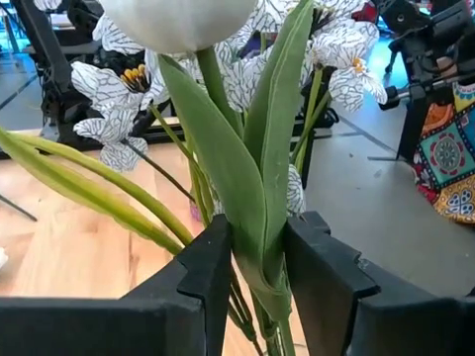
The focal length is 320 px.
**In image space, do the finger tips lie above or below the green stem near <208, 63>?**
Below

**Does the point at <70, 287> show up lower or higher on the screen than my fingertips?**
Lower

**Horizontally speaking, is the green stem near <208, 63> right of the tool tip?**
No

